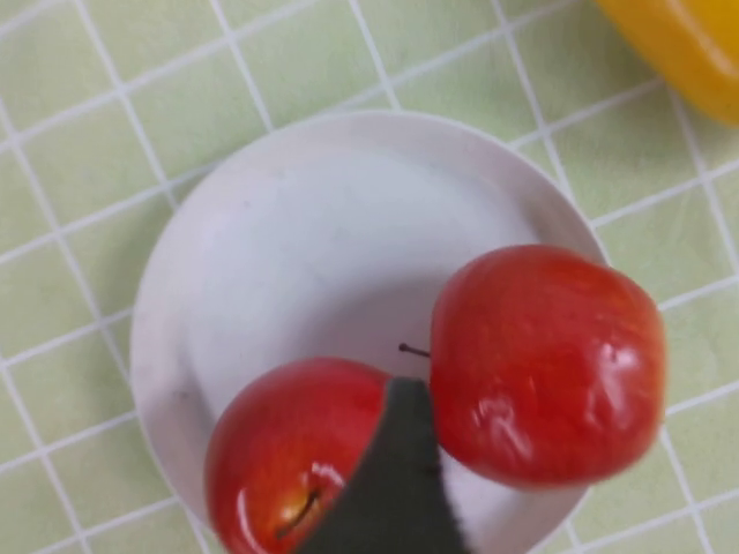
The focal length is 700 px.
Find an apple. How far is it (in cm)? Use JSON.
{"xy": [547, 341], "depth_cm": 18.5}
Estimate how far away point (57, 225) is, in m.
0.285
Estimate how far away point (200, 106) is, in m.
0.275
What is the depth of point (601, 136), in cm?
26.4
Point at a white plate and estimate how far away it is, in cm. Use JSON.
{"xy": [319, 245], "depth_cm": 27.5}
